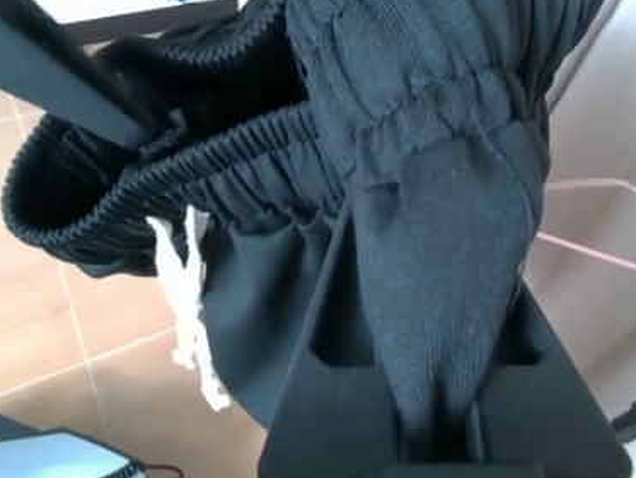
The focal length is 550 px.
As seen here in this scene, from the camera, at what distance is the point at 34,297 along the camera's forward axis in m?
1.34

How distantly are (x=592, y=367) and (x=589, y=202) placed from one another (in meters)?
0.34

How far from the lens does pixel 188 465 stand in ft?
3.95

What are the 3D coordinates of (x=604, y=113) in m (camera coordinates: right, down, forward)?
(0.419, -0.183, 0.766)

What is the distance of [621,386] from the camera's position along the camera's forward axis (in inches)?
36.46

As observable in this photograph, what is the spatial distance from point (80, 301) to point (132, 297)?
4.42 inches

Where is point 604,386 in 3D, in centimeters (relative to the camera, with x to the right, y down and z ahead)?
(52.1, 26.9, 96.6)

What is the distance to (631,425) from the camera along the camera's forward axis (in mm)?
532

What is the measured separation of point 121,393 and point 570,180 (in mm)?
1023

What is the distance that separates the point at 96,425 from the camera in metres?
1.21

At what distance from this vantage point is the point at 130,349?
51.84 inches

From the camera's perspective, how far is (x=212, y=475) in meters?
1.20

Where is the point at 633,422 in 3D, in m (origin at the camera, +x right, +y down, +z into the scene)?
(0.315, 0.184, 0.529)

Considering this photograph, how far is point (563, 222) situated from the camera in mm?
936

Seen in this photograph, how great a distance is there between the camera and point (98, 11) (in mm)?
1827

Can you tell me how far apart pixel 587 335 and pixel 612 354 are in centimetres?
5.5
